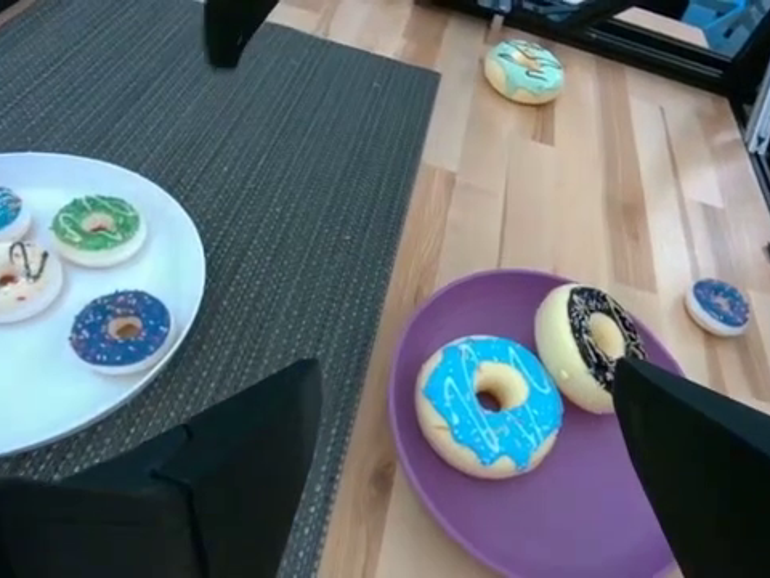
Operator: Splitting the image with a vertical line between the blue-iced donut @ (121, 334) and the blue sprinkled mini donut @ (716, 302), is the blue sprinkled mini donut @ (716, 302) in the right or left part?
1) left 2) right
Robot: 2
Operator: If you removed whichever of the blue-iced donut @ (121, 334) or the blue sprinkled mini donut @ (716, 302) is further left in the image, which would remain?
1) the blue-iced donut 2) the blue sprinkled mini donut
Robot: 2
